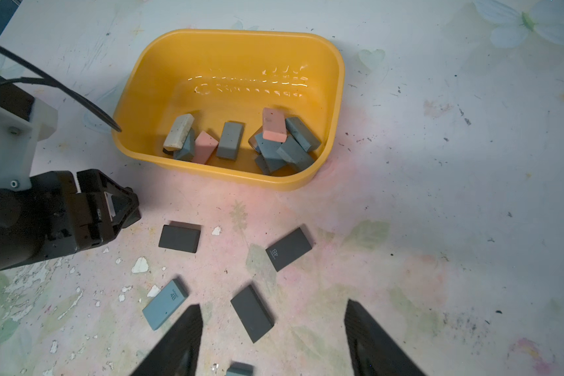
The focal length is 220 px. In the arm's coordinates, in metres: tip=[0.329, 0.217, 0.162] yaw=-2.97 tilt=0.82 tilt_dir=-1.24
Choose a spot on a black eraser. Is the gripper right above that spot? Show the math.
Black eraser: at (292, 246)
Going straight down, the gripper lands at: (293, 287)
Gap right in the image ≈ 0.001 m
Gap up in the image ≈ 0.038 m
Image right, in the arm's axes = (cos(yaw), sin(yaw)) = (cos(-2.97), sin(-2.97)) = (-0.985, -0.171)
Image up, in the arm's axes = (-sin(yaw), cos(yaw)) = (0.171, -0.985)
Move = gap right × image right + gap up × image up = 0.001 × (-0.985, -0.171) + 0.038 × (0.171, -0.985) = (0.006, -0.038) m
Target = tip + move = (0.329, 0.217) + (0.006, -0.038) = (0.335, 0.179) m
Distance to move = √(0.006² + (-0.038)²) = 0.038 m
Lined up (within 0.02 m)? 0.038 ≥ 0.02, so no
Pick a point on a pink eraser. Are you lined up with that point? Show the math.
Pink eraser: at (274, 128)
Going straight down, the gripper lands at: (293, 287)
Gap right in the image ≈ -0.011 m
Gap up in the image ≈ 0.150 m
Image right, in the arm's axes = (cos(yaw), sin(yaw)) = (cos(-2.97), sin(-2.97)) = (-0.985, -0.171)
Image up, in the arm's axes = (-sin(yaw), cos(yaw)) = (0.171, -0.985)
Move = gap right × image right + gap up × image up = -0.011 × (-0.985, -0.171) + 0.150 × (0.171, -0.985) = (0.036, -0.146) m
Target = tip + move = (0.329, 0.217) + (0.036, -0.146) = (0.365, 0.071) m
Distance to move = √(0.036² + (-0.146)²) = 0.150 m
Lined up (within 0.02 m)? 0.150 ≥ 0.02, so no
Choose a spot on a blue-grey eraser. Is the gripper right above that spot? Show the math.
Blue-grey eraser: at (171, 297)
Going straight down, the gripper lands at: (293, 287)
Gap right in the image ≈ -0.133 m
Gap up in the image ≈ -0.010 m
Image right, in the arm's axes = (cos(yaw), sin(yaw)) = (cos(-2.97), sin(-2.97)) = (-0.985, -0.171)
Image up, in the arm's axes = (-sin(yaw), cos(yaw)) = (0.171, -0.985)
Move = gap right × image right + gap up × image up = -0.133 × (-0.985, -0.171) + (-0.010) × (0.171, -0.985) = (0.129, 0.033) m
Target = tip + move = (0.329, 0.217) + (0.129, 0.033) = (0.458, 0.250) m
Distance to move = √(0.129² + 0.033²) = 0.133 m
Lined up (within 0.02 m)? 0.133 ≥ 0.02, so no
